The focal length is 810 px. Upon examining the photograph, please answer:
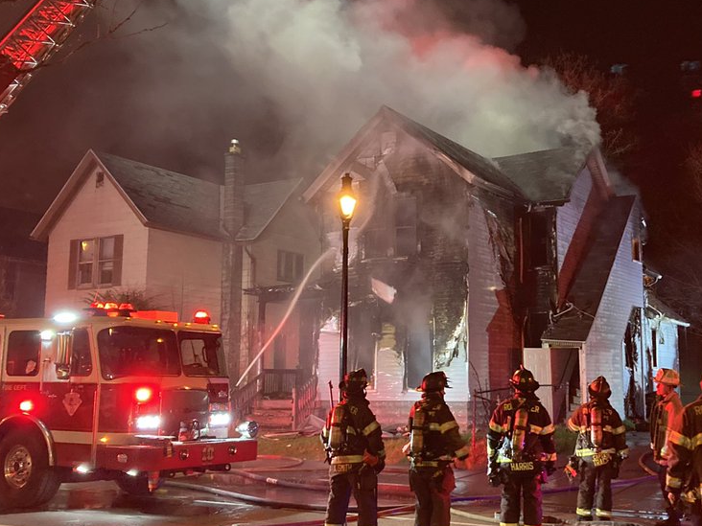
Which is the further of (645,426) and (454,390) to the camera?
(645,426)

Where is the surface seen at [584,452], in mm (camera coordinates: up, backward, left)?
(-2149, -8897, -2640)

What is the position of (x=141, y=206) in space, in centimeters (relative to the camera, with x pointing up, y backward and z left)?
(169, -2480, 620)

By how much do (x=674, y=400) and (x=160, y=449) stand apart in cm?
588

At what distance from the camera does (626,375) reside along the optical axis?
21.9m

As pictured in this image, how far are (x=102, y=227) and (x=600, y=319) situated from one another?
15.3m

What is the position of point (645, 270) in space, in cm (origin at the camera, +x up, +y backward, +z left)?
(-25, -2524, -952)

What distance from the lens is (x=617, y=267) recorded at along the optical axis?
21.4 meters

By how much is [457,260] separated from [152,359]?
9293 mm

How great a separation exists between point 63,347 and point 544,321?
12077mm

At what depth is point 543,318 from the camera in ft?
63.4

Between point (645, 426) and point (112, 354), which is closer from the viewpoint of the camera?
point (112, 354)

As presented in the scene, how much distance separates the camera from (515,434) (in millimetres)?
7495

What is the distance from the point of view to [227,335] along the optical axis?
24.2 m

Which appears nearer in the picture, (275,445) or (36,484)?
(36,484)

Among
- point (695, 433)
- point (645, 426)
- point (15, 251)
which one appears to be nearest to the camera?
point (695, 433)

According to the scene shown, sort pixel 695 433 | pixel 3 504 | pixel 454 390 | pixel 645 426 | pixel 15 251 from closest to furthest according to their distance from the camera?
pixel 695 433 < pixel 3 504 < pixel 454 390 < pixel 645 426 < pixel 15 251

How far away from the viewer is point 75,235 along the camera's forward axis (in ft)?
86.5

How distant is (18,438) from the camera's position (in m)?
10.8

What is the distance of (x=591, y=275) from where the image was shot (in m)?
20.5

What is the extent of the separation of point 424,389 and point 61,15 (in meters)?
9.76

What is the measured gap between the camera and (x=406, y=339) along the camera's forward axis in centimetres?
1870

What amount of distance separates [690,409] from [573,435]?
1271 centimetres
